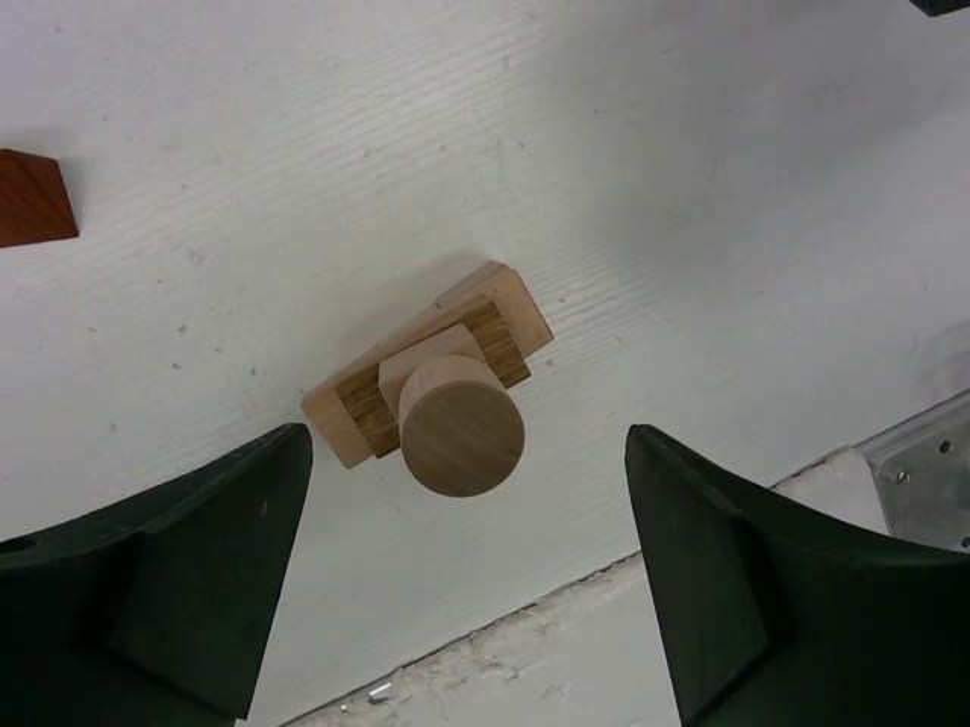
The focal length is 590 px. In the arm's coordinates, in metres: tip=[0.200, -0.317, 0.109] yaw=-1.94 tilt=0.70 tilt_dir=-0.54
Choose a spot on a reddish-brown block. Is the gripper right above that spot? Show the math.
Reddish-brown block: pixel (32, 197)
Going straight down, the gripper lands at: (462, 465)
Error right in the picture ~ -0.141 m
Error up in the picture ~ 0.074 m
Picture right, in the arm's axes = (cos(yaw), sin(yaw)) = (cos(-1.94), sin(-1.94)) = (-0.361, -0.933)
Picture up, in the arm's axes = (-sin(yaw), cos(yaw)) = (0.933, -0.361)
Move = error right * picture right + error up * picture up = -0.141 * (-0.361, -0.933) + 0.074 * (0.933, -0.361) = (0.120, 0.105) m
Goal = tip + move = (0.200, -0.317) + (0.120, 0.105) = (0.320, -0.212) m
Length of the move = sqrt(0.120**2 + 0.105**2) = 0.159 m
Lined up (within 0.02 m)? 0.159 >= 0.02, so no
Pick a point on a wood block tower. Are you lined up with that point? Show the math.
Wood block tower: pixel (364, 409)
Going straight down, the gripper lands at: (462, 465)
Error right in the picture ~ -0.027 m
Error up in the picture ~ 0.003 m
Picture right, in the arm's axes = (cos(yaw), sin(yaw)) = (cos(-1.94), sin(-1.94)) = (-0.361, -0.933)
Picture up, in the arm's axes = (-sin(yaw), cos(yaw)) = (0.933, -0.361)
Move = error right * picture right + error up * picture up = -0.027 * (-0.361, -0.933) + 0.003 * (0.933, -0.361) = (0.013, 0.024) m
Goal = tip + move = (0.200, -0.317) + (0.013, 0.024) = (0.213, -0.293) m
Length of the move = sqrt(0.013**2 + 0.024**2) = 0.027 m
Lined up (within 0.02 m)? 0.027 >= 0.02, so no
